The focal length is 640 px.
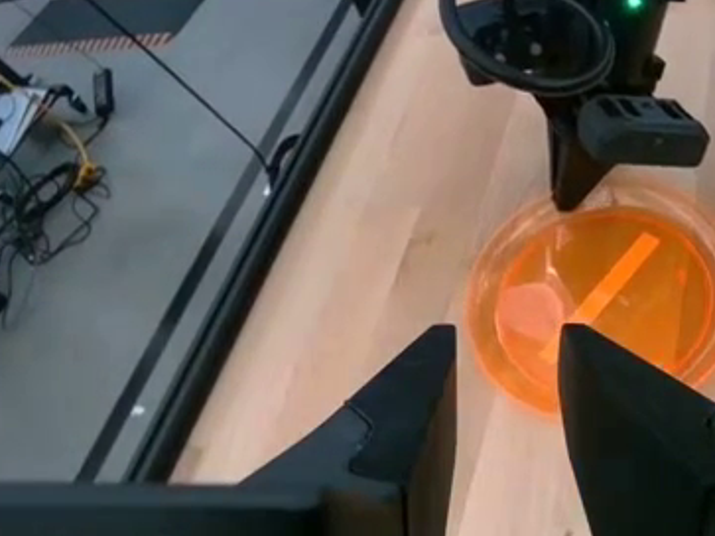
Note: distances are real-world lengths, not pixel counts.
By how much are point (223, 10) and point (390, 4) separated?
2.587 m

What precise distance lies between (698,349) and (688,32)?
10.01 inches

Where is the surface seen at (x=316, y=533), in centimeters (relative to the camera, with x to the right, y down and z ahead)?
(-0.2, 1.4, 3.6)

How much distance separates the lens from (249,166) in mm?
2208

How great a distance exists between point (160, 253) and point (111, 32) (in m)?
1.779

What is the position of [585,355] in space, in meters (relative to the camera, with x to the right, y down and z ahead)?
(0.033, 0.013, 0.089)

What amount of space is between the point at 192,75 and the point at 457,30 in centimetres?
264.0

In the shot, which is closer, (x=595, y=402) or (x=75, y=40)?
(x=595, y=402)

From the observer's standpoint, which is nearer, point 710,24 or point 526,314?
point 526,314

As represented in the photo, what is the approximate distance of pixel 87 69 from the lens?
3258 millimetres

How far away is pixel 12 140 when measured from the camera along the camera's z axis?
2764 millimetres

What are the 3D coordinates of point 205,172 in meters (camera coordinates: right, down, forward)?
(-0.519, -0.335, 2.316)

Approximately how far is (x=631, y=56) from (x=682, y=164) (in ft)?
0.219

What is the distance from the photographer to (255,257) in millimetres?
496

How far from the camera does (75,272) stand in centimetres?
233.4

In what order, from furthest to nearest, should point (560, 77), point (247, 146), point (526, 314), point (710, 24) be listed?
point (247, 146) → point (710, 24) → point (526, 314) → point (560, 77)

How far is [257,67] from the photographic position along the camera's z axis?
8.357 ft

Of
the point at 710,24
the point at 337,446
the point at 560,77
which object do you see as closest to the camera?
the point at 337,446

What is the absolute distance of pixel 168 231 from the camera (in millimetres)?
2222

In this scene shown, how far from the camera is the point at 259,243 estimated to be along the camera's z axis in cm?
50.3

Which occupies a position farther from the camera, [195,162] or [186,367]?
[195,162]

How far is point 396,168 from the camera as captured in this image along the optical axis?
50.0 centimetres

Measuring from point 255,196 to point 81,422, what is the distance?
2.673ft
